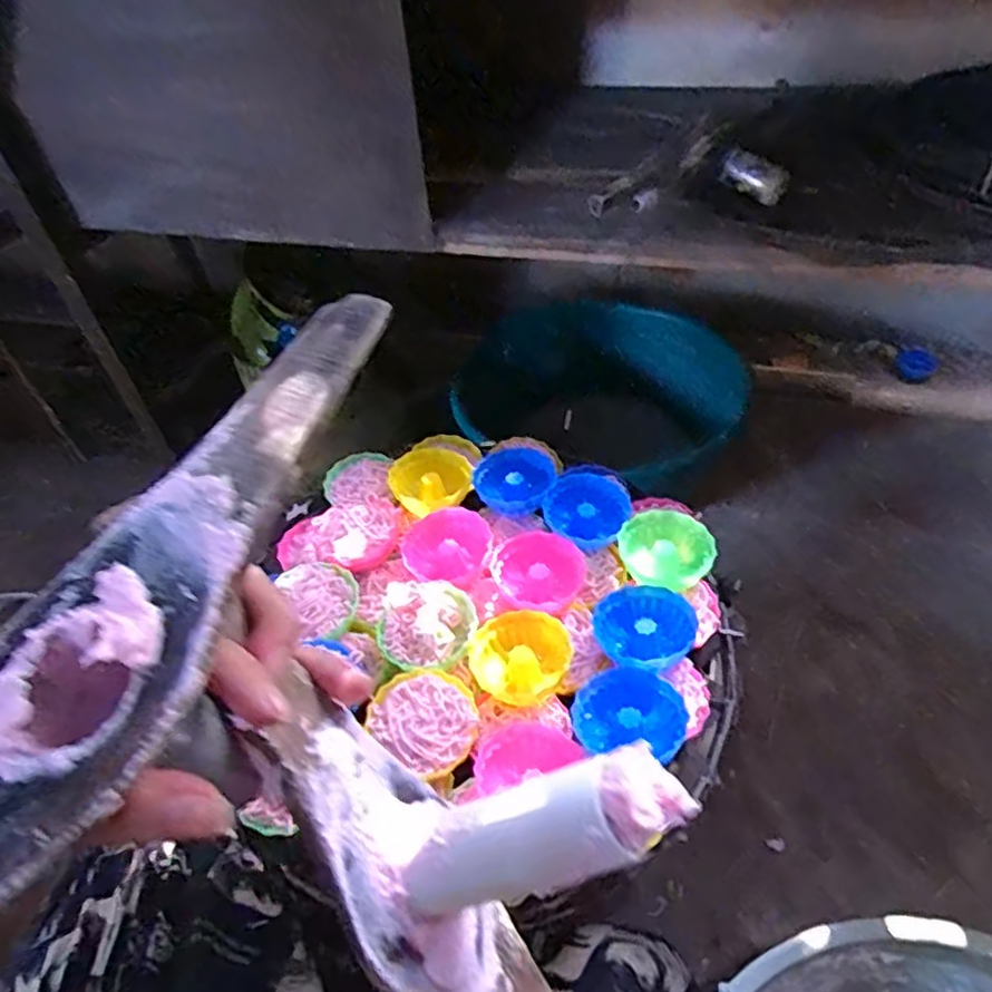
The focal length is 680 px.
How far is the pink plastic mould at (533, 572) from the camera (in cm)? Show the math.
Opposite edges: (490, 571), (587, 571)
Real size ~ 6.6 cm
Size in the image = 587 - 490 = 97 px
Distance = focal length * real size / size in the image = 680 * 6.6 / 97 = 46.3 cm
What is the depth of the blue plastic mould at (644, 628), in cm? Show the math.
Opposite edges: (592, 628), (698, 628)
Real size ~ 6.5 cm
Size in the image = 698 - 592 = 106 px
Distance = focal length * real size / size in the image = 680 * 6.5 / 106 = 41.7 cm
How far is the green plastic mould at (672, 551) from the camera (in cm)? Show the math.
Opposite edges: (617, 549), (717, 550)
Real size ~ 6.7 cm
Size in the image = sqrt((717 - 617)**2 + (550 - 549)**2) = 100 px
Distance = focal length * real size / size in the image = 680 * 6.7 / 100 = 45.6 cm
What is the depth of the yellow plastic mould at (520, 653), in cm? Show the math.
Opposite edges: (467, 659), (572, 659)
Real size ~ 6.6 cm
Size in the image = 572 - 467 = 105 px
Distance = focal length * real size / size in the image = 680 * 6.6 / 105 = 42.7 cm
